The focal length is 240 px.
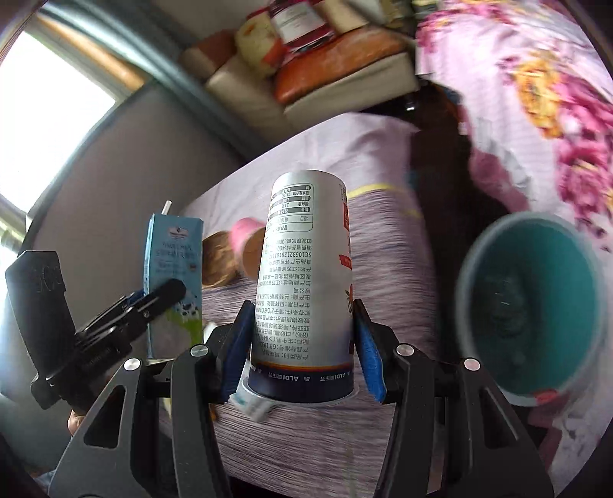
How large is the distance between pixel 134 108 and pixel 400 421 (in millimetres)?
1138

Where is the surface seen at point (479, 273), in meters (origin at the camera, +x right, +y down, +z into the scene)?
(0.231, 0.035, 0.244)

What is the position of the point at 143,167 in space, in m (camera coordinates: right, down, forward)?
(-0.590, -0.293, 0.691)

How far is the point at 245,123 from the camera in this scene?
0.995m

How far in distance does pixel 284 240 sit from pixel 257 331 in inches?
1.80

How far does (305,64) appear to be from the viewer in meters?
0.893

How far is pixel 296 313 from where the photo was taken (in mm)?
100

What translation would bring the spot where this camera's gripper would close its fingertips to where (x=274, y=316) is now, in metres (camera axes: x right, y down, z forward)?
(-0.014, -0.005, -0.027)

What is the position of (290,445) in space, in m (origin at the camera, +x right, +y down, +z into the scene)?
(-0.014, 0.224, 0.197)

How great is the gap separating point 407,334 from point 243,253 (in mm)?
198

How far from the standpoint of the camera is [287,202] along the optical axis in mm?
121

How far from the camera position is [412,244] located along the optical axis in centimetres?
25.5

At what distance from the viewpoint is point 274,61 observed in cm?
100.2

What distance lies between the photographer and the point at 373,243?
256 millimetres

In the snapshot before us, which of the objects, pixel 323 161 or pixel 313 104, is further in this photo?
pixel 313 104

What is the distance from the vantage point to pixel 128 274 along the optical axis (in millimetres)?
575

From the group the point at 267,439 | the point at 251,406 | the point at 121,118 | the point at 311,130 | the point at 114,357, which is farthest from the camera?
the point at 121,118

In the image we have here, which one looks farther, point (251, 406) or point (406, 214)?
point (406, 214)

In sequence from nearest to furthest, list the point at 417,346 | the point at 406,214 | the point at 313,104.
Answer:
the point at 417,346 → the point at 406,214 → the point at 313,104

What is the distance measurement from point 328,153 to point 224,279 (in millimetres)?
260

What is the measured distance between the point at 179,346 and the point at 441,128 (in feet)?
4.065

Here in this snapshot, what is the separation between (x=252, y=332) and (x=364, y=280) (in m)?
0.164

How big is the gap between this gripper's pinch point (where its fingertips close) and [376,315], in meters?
0.121

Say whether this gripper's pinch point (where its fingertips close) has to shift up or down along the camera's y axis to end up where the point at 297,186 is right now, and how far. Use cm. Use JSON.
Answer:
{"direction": "up", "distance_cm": 6.9}

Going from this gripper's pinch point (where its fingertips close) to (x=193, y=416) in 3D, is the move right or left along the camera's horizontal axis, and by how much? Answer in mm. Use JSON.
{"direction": "left", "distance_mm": 30}

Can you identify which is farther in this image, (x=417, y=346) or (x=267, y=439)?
(x=267, y=439)

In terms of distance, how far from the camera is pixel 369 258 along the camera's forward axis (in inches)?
9.89
